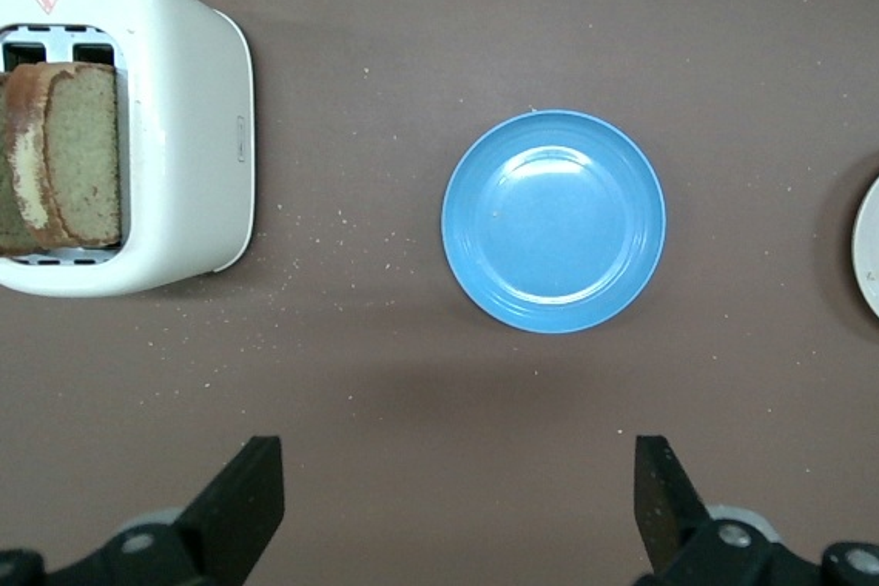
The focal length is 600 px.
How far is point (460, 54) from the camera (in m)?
0.54
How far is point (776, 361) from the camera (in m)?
0.57
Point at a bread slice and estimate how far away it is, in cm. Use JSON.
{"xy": [63, 154], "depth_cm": 31.9}
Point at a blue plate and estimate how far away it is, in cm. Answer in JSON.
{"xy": [552, 208], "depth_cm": 54.5}
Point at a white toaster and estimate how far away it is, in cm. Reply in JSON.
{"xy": [73, 3], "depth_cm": 36.6}
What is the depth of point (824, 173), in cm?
56.2
